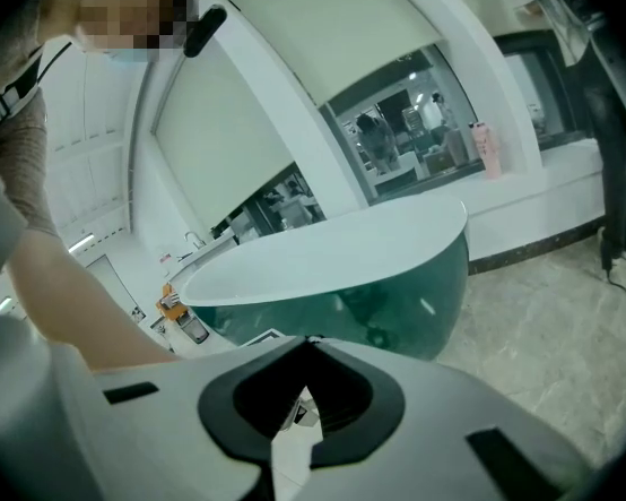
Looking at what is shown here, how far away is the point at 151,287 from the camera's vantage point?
3.656 m

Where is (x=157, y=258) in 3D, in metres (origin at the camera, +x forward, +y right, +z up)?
(2.100, -2.424, -0.119)

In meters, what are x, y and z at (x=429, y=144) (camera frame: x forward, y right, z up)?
(0.796, 0.684, 0.617)

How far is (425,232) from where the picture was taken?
57.3cm

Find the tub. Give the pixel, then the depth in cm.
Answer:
[329,259], 90.5 cm

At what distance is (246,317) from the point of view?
473mm

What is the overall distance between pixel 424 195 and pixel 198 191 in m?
1.925

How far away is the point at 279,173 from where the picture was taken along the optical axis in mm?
1103

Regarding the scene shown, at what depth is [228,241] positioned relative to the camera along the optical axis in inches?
50.32

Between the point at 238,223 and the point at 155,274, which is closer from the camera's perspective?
the point at 238,223

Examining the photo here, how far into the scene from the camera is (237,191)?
1.306 meters

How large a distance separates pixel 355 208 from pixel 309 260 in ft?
1.235

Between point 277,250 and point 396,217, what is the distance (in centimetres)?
68.8

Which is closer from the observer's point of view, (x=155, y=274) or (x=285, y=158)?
(x=285, y=158)

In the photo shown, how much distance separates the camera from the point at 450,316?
367 millimetres

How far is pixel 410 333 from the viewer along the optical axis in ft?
1.188

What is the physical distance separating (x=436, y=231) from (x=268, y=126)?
1092mm

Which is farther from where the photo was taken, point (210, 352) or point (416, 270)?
point (210, 352)
